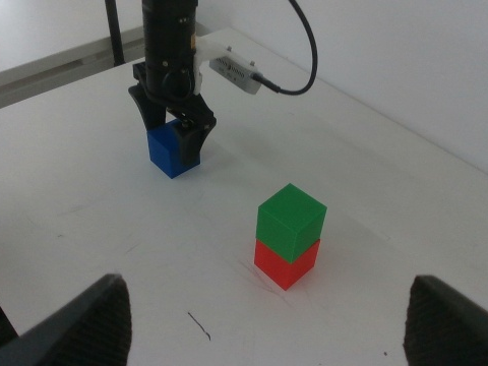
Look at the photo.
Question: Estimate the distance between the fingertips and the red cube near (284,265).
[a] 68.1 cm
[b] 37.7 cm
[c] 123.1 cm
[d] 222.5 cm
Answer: b

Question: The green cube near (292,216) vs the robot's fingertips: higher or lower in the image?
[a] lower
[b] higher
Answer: b

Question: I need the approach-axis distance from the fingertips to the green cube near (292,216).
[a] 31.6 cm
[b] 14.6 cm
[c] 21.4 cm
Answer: a

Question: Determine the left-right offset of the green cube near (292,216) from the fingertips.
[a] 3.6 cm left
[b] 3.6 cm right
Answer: b

